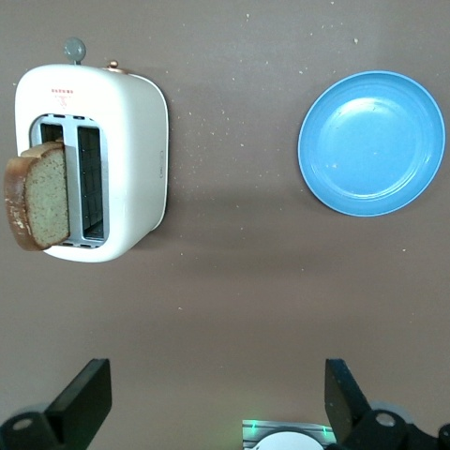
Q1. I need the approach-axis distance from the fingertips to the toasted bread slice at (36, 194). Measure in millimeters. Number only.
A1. 198

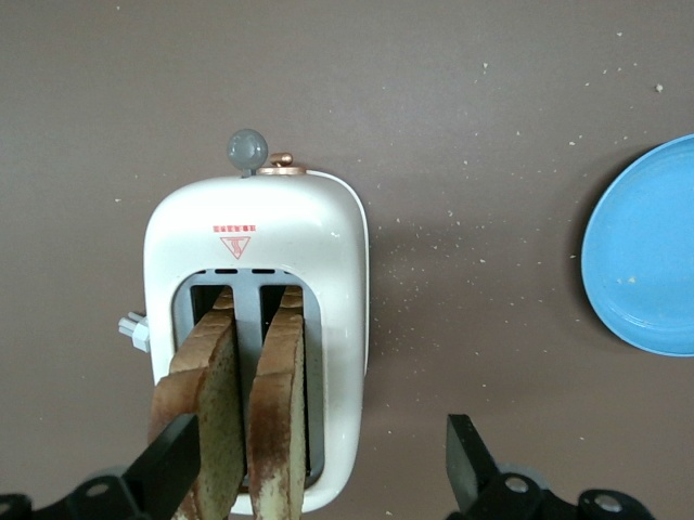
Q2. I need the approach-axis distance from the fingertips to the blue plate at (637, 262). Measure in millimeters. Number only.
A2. 220

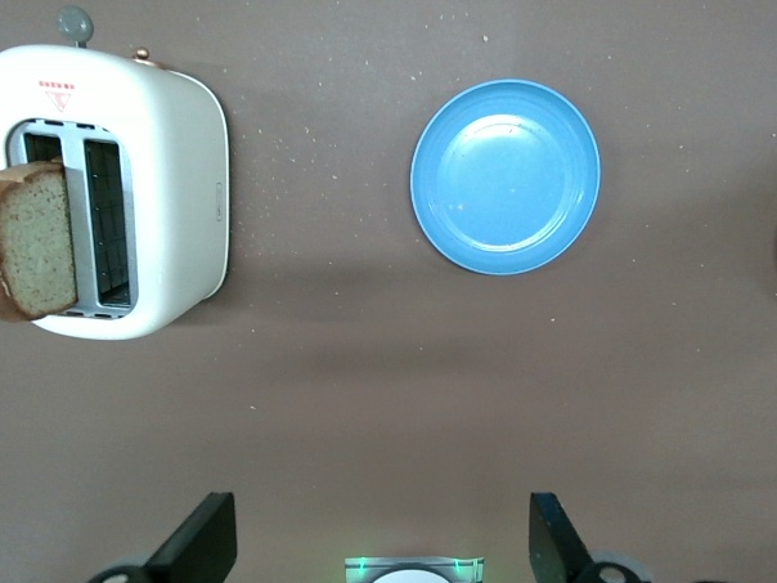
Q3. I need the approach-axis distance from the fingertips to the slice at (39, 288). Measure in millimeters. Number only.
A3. 194

